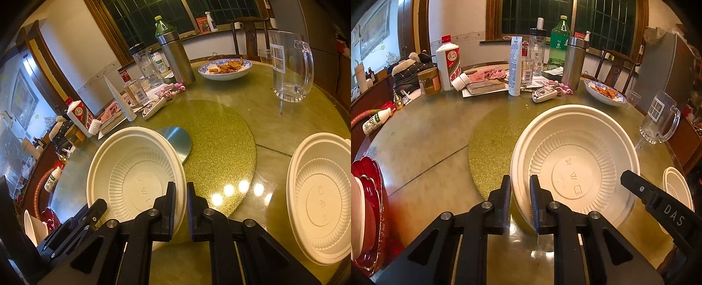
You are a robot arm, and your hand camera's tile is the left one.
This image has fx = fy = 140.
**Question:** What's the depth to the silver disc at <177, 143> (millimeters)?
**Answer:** Approximately 247 millimeters.

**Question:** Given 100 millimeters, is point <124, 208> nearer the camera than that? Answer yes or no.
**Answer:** No.

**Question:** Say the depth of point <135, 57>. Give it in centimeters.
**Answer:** Approximately 41.2 centimeters.

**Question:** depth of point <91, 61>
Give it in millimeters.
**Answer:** Approximately 1146 millimeters.

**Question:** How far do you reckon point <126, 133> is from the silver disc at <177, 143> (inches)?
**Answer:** Approximately 4.3 inches.

